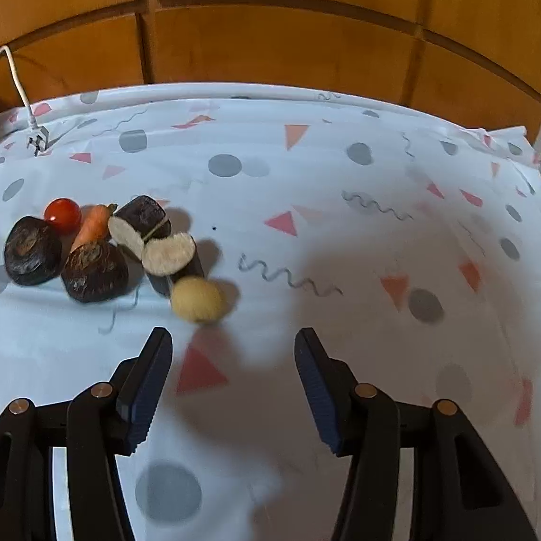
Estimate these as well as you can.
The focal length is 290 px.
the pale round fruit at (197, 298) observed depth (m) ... 0.145
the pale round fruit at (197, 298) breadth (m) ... 0.030
